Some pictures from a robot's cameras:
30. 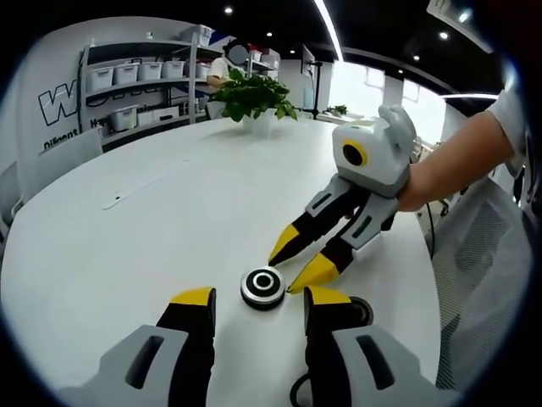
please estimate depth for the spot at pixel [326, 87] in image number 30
The distance from the camera to the spot at pixel [326, 87] in image number 30 is 4363mm.
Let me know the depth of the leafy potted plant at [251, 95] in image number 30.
The depth at the leafy potted plant at [251, 95] in image number 30 is 621mm.
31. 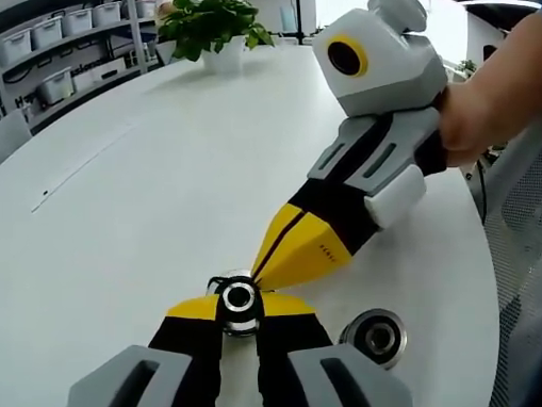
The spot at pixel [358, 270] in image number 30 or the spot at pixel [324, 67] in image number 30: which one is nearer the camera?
Of the spot at pixel [358, 270] in image number 30 and the spot at pixel [324, 67] in image number 30, nearest the camera position is the spot at pixel [358, 270] in image number 30.
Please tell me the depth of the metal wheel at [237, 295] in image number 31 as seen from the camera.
The depth at the metal wheel at [237, 295] in image number 31 is 126mm.
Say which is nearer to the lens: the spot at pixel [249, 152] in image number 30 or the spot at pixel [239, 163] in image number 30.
Between the spot at pixel [249, 152] in image number 30 and the spot at pixel [239, 163] in image number 30, the one more in the foreground is the spot at pixel [239, 163] in image number 30.
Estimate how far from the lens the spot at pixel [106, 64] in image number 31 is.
The spot at pixel [106, 64] in image number 31 lies at roughly 1505mm from the camera.
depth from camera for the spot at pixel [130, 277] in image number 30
Seen from the camera, the spot at pixel [130, 277] in image number 30 lies at a depth of 154mm.
